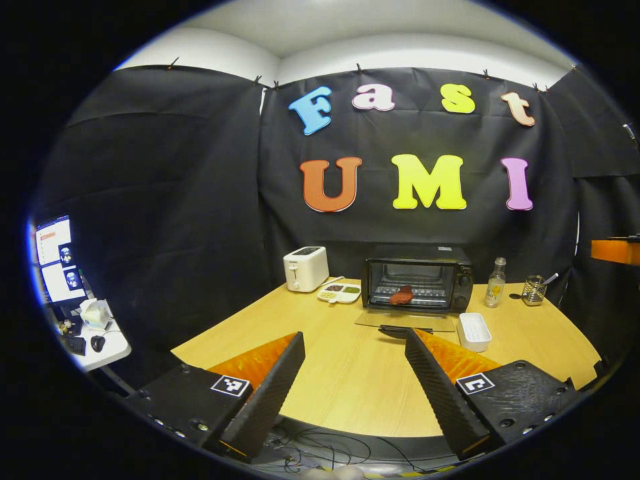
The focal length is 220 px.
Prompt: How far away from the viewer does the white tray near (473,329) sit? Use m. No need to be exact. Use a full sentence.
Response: The camera is separated from the white tray near (473,329) by 0.39 m.

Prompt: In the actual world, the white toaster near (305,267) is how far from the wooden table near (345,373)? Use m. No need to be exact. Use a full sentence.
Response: The distance of the white toaster near (305,267) from the wooden table near (345,373) is about 0.47 m.

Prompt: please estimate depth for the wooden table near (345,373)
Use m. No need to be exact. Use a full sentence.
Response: Seen from the camera, the wooden table near (345,373) lies at a depth of 0.35 m.

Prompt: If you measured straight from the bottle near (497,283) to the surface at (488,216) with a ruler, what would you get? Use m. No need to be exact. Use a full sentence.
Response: The estimated distance from the surface at (488,216) to the bottle near (497,283) is 0.42 m.

